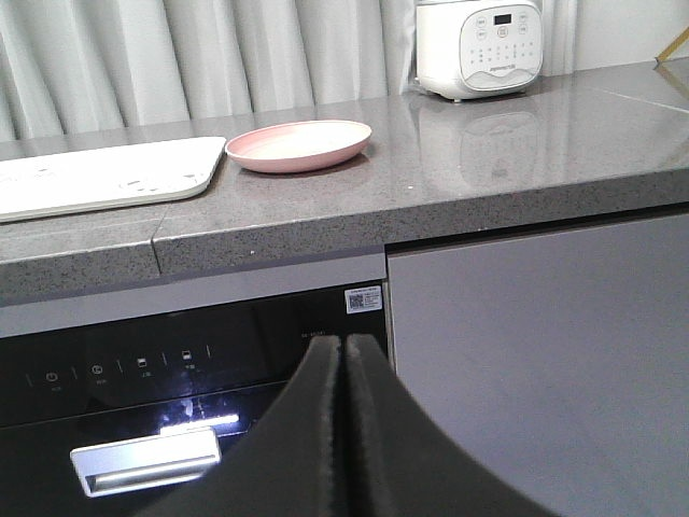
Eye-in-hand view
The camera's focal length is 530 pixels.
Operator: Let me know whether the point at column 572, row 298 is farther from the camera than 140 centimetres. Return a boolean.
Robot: false
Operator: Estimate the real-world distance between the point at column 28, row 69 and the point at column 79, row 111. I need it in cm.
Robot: 11.2
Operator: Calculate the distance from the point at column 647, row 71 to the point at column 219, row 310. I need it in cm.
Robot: 96.3
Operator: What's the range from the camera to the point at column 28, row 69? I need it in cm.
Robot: 102.9
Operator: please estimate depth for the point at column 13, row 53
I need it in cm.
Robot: 101.1
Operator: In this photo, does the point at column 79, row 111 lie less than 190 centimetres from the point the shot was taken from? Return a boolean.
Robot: true
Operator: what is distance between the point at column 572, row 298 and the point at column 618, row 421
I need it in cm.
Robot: 21.6
